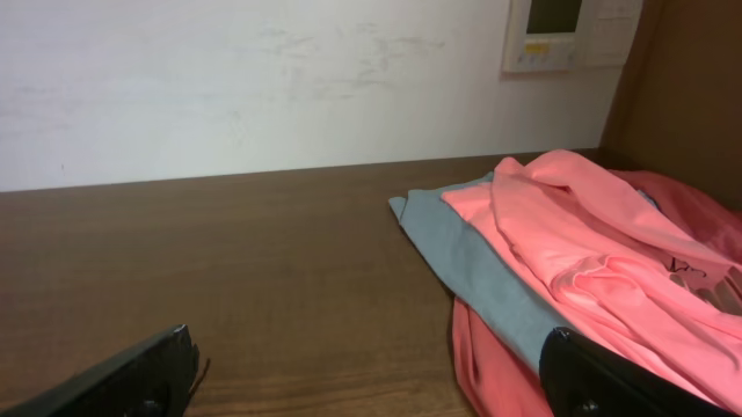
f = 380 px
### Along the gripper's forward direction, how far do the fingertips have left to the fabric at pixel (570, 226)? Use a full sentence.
In the gripper's forward direction, the gap from the tips to the fabric at pixel (570, 226) measures 27.8 centimeters.

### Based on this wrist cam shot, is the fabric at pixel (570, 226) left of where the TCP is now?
No.

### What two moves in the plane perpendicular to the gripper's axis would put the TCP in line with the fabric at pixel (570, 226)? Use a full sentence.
The in-plane displacement from the gripper axis to the fabric at pixel (570, 226) amounts to 21.1 centimeters to the right and 10.9 centimeters down.

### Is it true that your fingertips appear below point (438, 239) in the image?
Yes.

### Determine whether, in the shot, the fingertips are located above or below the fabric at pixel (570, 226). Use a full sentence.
The fingertips appear below the fabric at pixel (570, 226) in the shot.

